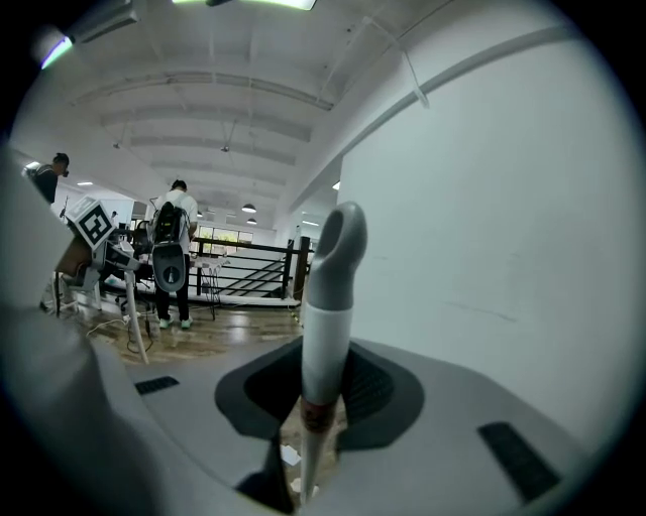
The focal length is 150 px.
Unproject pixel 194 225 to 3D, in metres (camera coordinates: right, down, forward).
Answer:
(-1.387, -0.375, 1.309)

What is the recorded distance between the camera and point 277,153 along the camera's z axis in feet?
12.464

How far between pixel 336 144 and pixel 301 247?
1.680 m

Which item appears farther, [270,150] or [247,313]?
[270,150]

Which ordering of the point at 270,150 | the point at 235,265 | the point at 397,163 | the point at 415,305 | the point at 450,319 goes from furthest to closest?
the point at 270,150
the point at 235,265
the point at 397,163
the point at 415,305
the point at 450,319

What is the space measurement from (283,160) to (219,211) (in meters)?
3.460

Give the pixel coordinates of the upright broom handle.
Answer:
[328, 303]

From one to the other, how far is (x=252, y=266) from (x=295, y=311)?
105.0cm

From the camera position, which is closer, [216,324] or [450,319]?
[450,319]

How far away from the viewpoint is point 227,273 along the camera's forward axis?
2.259 m

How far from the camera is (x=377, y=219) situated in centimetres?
96.7

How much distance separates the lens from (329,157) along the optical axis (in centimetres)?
171.4

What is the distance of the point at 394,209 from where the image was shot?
32.79 inches

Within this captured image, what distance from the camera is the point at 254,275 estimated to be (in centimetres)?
253.8

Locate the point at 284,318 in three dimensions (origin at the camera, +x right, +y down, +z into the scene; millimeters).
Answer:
(-591, 857, 2098)

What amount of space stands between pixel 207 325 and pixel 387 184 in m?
2.272

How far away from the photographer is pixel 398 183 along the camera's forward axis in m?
0.812

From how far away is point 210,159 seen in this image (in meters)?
3.627
